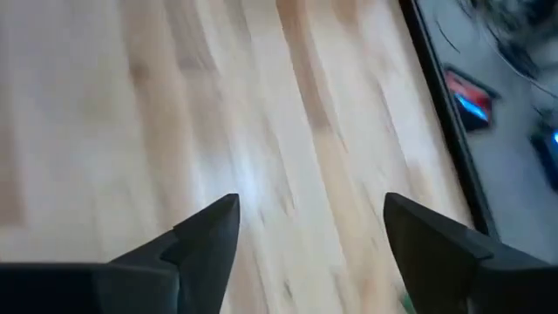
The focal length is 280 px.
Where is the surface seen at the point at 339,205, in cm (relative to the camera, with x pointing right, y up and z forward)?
(6.6, -5.3, 32.5)

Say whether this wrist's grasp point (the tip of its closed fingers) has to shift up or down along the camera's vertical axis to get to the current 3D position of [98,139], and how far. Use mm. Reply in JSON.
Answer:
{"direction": "up", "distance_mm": 35}

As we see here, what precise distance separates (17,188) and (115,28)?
16.5 cm

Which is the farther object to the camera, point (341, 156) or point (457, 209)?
point (457, 209)

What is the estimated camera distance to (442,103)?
0.426m

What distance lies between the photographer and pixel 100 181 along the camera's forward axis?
0.237 m

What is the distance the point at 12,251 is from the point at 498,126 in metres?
2.579

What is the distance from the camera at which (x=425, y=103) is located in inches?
16.80

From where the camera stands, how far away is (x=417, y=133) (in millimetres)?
404

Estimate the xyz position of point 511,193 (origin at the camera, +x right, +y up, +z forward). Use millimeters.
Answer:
(1572, -236, 1923)

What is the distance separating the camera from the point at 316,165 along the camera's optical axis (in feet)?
1.068

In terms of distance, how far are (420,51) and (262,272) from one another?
402 millimetres

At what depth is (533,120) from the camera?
2.274 meters

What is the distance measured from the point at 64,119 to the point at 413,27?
0.479 metres

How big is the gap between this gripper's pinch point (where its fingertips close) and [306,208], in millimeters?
202

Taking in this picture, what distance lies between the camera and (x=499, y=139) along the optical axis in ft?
6.621

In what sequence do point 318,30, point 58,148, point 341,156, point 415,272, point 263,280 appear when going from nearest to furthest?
1. point 415,272
2. point 58,148
3. point 263,280
4. point 341,156
5. point 318,30

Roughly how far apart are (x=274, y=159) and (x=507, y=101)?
2626 millimetres

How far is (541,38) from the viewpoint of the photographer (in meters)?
2.590

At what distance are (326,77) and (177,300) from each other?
0.339 metres

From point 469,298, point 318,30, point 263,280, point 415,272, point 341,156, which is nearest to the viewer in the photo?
point 469,298

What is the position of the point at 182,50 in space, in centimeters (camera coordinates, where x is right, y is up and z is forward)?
(-10.3, 11.3, 29.3)

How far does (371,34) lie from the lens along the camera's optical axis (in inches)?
16.32

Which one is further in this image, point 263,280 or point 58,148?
point 263,280

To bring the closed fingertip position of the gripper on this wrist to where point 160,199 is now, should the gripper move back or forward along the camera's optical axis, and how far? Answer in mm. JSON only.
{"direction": "forward", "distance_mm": 144}

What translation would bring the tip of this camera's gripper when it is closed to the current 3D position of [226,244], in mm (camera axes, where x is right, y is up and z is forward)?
(-28, -9, -20)

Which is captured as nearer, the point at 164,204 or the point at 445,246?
the point at 445,246
